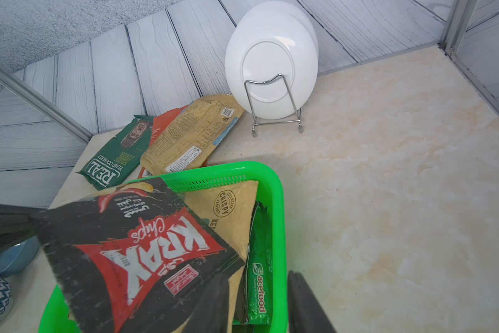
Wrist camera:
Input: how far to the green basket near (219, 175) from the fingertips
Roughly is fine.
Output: I estimate 28 centimeters.
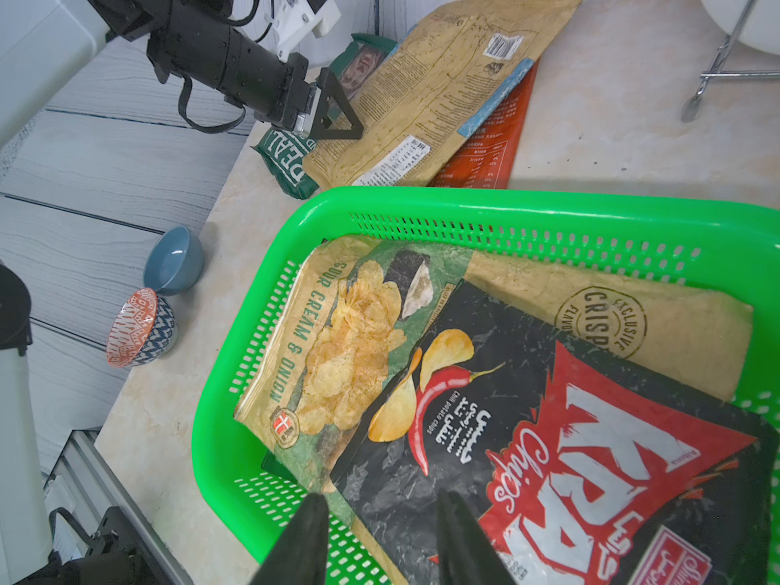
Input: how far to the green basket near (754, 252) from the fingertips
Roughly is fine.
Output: I estimate 19 centimeters.
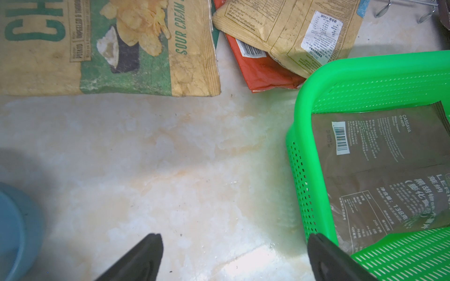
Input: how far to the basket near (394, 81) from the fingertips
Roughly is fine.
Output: I estimate 26 centimeters.
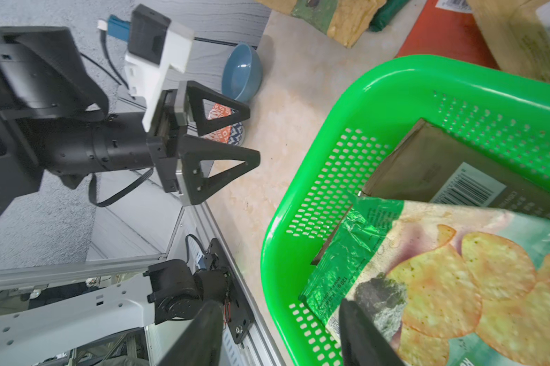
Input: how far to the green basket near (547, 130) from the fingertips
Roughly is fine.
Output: I estimate 17 centimeters.
